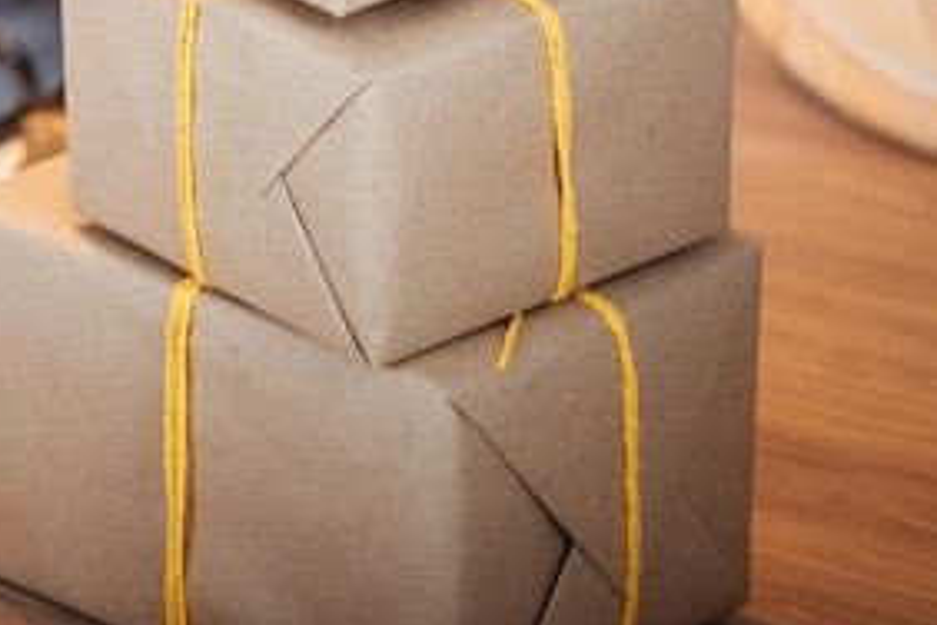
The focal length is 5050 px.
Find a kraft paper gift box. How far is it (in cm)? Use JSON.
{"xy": [407, 127], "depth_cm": 132.0}
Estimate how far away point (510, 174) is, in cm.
134.3
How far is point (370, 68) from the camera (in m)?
1.316
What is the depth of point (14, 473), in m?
1.442
